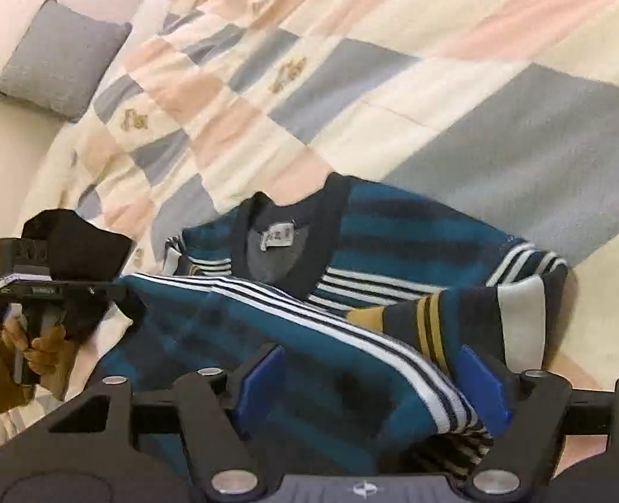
Input: What's the z-distance of the grey pillow near <57, 59> from the camera? Answer in cm.
Output: 121.0 centimeters
Input: What's the distance to point <401, 149> from the camera position? Answer in cm.
Output: 28.9 centimeters
Input: Estimate the camera's range to the quilt near <547, 59>. Answer in cm.
Output: 21.2 centimeters
Input: How far is point <570, 101> from me, looking through this camera? Answer in cm.
Output: 19.1 centimeters
Input: Could you check which is nearer to the camera, point <485, 92> or point <335, 188>?
Output: point <485, 92>
